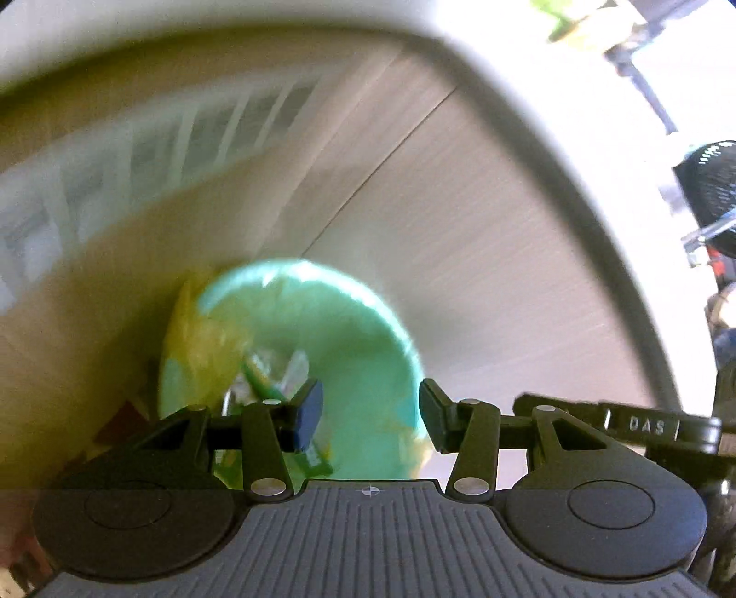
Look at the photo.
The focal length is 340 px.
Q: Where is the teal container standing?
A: It is on the wood-look floor.
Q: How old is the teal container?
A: Can't tell from the photo.
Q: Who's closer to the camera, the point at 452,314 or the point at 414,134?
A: point at 414,134
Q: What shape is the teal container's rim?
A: The teal container's rim is round.
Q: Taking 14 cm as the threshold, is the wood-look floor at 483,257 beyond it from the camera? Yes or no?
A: Yes.
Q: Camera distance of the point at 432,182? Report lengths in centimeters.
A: 29.0
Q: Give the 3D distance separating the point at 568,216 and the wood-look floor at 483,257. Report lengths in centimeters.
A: 8.9
